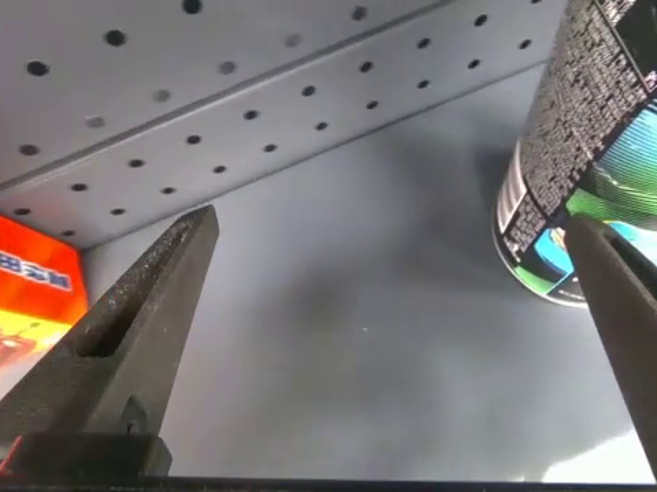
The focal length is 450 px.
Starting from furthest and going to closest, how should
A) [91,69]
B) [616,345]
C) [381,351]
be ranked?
[381,351]
[91,69]
[616,345]

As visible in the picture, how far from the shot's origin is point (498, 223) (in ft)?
0.563

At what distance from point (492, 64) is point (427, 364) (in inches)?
5.30

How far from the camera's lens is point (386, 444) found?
163 millimetres

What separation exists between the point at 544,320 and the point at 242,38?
148mm

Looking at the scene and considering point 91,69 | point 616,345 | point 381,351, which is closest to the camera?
point 616,345

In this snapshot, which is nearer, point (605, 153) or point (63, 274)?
point (605, 153)

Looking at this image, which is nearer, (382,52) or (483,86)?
(382,52)

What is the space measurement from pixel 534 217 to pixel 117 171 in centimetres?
15.6

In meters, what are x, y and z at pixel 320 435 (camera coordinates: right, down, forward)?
(-0.002, 0.071, 0.169)

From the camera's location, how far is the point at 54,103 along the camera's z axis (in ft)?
0.488

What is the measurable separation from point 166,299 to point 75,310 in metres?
0.126

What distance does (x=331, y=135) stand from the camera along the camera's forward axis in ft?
0.673

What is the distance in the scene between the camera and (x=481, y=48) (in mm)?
187

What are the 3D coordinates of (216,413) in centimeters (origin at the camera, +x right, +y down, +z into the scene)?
(-4.3, 6.6, 18.0)

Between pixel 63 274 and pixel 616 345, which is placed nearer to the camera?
pixel 616 345

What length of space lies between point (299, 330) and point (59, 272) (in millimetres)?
104

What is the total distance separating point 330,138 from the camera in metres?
0.206

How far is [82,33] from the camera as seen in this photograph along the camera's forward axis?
133 mm

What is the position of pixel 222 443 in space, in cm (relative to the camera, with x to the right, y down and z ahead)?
(-4.0, 7.6, 17.5)

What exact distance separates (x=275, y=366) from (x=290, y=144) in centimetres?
9.5

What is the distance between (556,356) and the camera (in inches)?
6.41

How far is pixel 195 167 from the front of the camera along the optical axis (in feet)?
0.636
